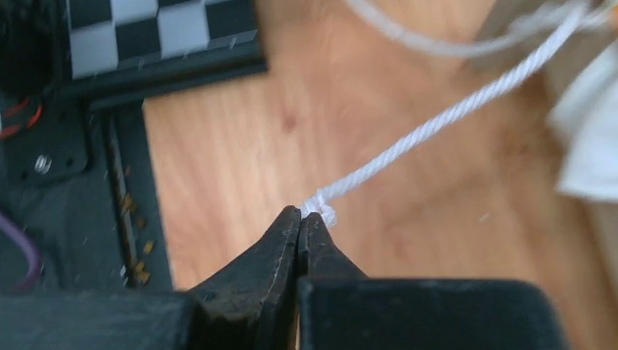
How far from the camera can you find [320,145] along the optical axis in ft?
1.07

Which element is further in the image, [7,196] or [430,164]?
[7,196]

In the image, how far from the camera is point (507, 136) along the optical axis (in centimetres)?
30.8

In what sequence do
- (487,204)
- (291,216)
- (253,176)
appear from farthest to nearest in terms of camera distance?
(253,176)
(487,204)
(291,216)

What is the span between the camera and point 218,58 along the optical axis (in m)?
0.31

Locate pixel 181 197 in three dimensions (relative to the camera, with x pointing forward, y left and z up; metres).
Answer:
(0.332, 0.100, -0.018)

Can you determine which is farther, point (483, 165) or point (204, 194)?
point (204, 194)

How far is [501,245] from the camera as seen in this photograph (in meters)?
0.30

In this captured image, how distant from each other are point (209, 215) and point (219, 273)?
0.801 feet

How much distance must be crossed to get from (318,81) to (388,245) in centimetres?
13.9

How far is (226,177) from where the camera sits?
330 mm

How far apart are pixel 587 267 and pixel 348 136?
193 millimetres

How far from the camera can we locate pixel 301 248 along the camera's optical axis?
106 mm

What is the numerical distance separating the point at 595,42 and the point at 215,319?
218mm

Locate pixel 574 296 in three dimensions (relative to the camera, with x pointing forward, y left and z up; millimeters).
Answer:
(286, -184, -85)

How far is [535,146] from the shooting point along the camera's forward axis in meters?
0.30

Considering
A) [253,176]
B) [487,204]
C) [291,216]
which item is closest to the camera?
[291,216]

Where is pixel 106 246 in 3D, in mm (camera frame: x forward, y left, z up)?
(334, 160, -57)

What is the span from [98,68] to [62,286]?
172mm

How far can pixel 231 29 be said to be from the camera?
0.31m

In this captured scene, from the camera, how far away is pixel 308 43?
13.33 inches

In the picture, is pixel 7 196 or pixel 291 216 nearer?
pixel 291 216
